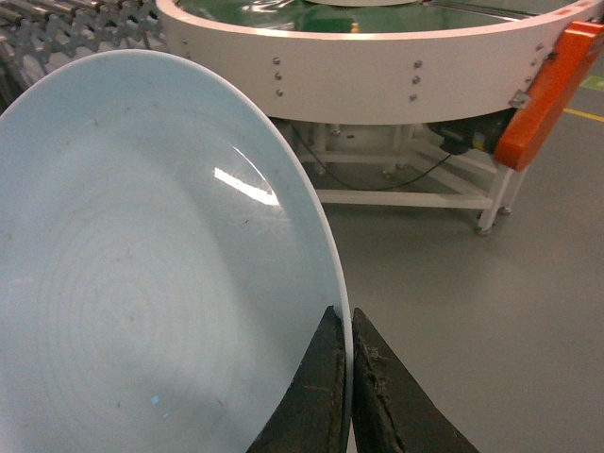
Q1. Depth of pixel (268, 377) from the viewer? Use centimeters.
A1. 10.7

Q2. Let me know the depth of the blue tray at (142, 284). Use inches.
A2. 5.3

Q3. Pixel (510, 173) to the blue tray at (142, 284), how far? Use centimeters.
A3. 151.2

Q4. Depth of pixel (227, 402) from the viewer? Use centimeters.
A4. 11.2

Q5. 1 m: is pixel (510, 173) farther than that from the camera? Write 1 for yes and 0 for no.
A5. 1

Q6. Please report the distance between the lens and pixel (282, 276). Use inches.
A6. 4.3

